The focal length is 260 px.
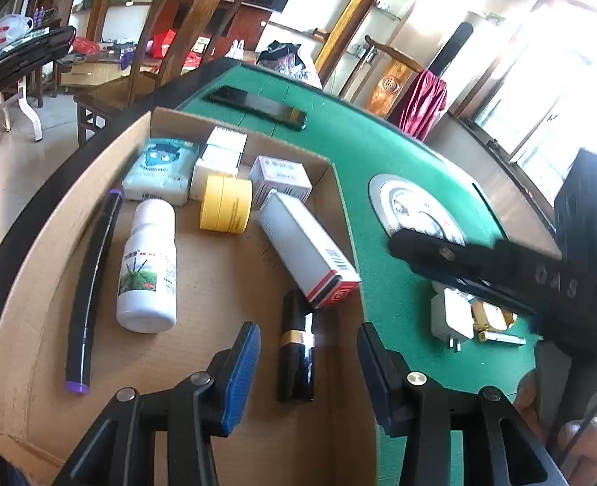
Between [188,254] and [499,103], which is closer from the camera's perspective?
[188,254]

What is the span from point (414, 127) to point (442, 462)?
4.490 ft

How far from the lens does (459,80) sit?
141.5 centimetres

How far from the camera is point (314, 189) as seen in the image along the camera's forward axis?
274mm

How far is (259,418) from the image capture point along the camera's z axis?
121mm

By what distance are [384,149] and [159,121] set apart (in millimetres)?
415

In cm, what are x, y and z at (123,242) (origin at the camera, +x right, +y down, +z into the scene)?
(-12.0, -0.2, 15.2)

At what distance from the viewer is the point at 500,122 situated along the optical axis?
1.443 metres

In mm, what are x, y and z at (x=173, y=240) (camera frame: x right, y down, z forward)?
(-72, -2, 140)

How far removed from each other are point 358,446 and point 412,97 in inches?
53.06

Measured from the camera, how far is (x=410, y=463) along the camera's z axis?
0.041 metres

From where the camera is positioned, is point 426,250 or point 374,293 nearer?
point 426,250

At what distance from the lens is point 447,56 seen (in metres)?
1.292

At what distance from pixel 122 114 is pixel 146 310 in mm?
274

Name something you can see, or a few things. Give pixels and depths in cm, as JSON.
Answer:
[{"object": "green table", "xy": [396, 157], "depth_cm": 48.7}]

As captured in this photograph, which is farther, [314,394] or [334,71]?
[334,71]

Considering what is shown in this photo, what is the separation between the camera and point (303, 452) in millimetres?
115

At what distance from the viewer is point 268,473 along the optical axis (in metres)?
0.100
